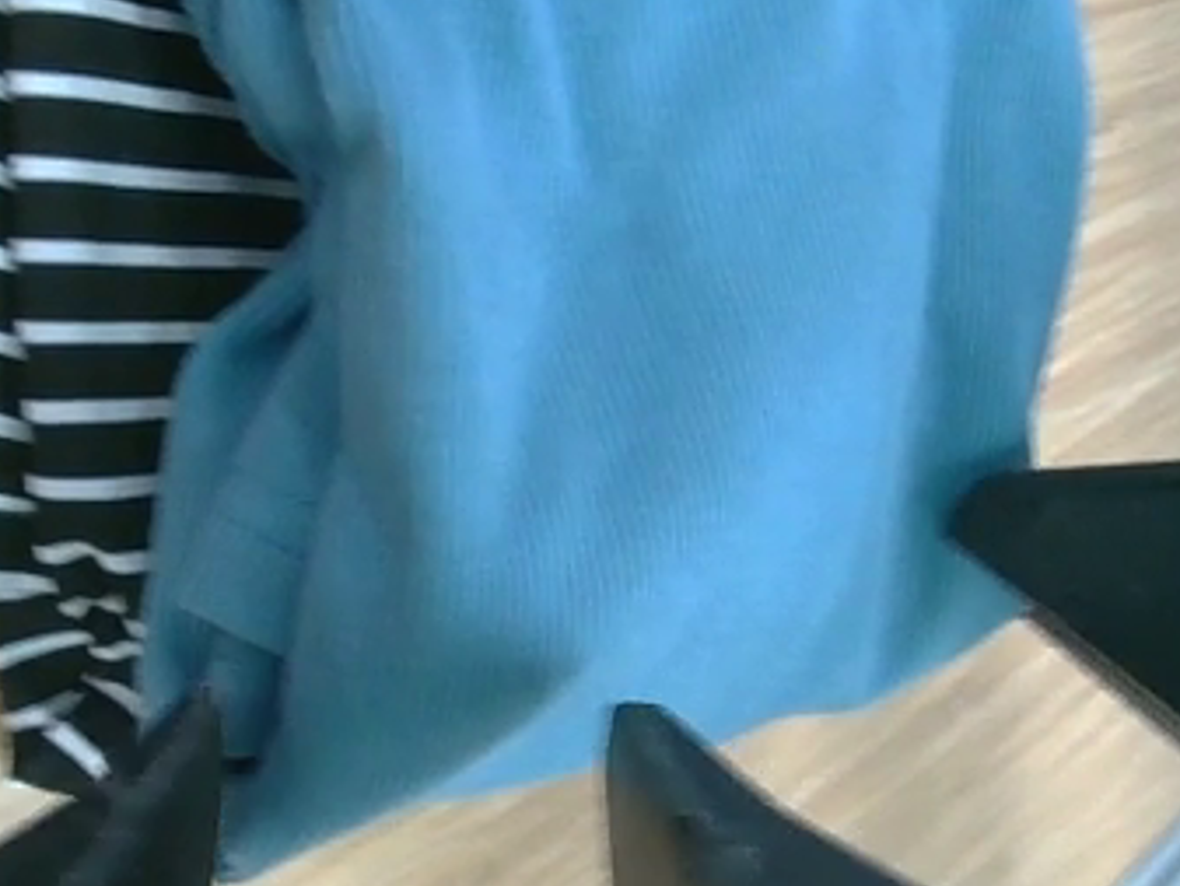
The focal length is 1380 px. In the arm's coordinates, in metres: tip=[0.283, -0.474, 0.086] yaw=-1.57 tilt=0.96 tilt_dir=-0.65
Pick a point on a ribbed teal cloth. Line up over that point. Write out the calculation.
Ribbed teal cloth: at (649, 33)
Where the gripper would land: (377, 710)
Gap right in the image ~ 0.043 m
Gap up in the image ~ 0.079 m
Image right, in the arm's axes = (cos(yaw), sin(yaw)) = (cos(-1.57), sin(-1.57)) = (0.001, -1.000)
Image up, in the arm's axes = (-sin(yaw), cos(yaw)) = (1.000, 0.001)
Move = gap right * image right + gap up * image up = 0.043 * (0.001, -1.000) + 0.079 * (1.000, 0.001) = (0.079, -0.043) m
Goal = tip + move = (0.283, -0.474) + (0.079, -0.043) = (0.362, -0.517) m
Distance to move = sqrt(0.079**2 + (-0.043)**2) = 0.090 m
Lined up before moving (within 0.02 m)? 0.090 >= 0.02, so no
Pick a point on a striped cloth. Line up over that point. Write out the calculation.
Striped cloth: at (82, 201)
Where the gripper would land: (377, 710)
Gap right in the image ~ -0.014 m
Gap up in the image ~ 0.058 m
Image right, in the arm's axes = (cos(yaw), sin(yaw)) = (cos(-1.57), sin(-1.57)) = (0.001, -1.000)
Image up, in the arm's axes = (-sin(yaw), cos(yaw)) = (1.000, 0.001)
Move = gap right * image right + gap up * image up = -0.014 * (0.001, -1.000) + 0.058 * (1.000, 0.001) = (0.058, 0.014) m
Goal = tip + move = (0.283, -0.474) + (0.058, 0.014) = (0.341, -0.460) m
Distance to move = sqrt(0.058**2 + 0.014**2) = 0.060 m
Lined up before moving (within 0.02 m)? 0.060 >= 0.02, so no
